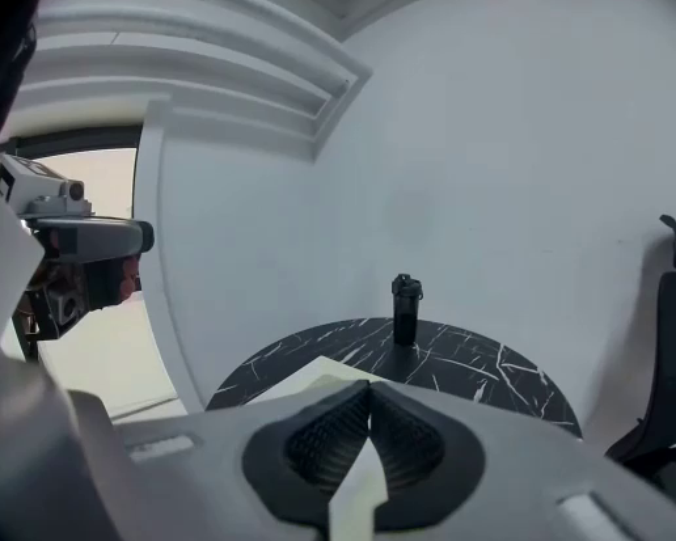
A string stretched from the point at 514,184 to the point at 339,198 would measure 36.3 inches.
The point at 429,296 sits 33.1 inches from the camera.
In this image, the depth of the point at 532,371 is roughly 12.6 inches.
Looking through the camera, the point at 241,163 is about 42.3 inches away.
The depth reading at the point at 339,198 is 47.4 inches.
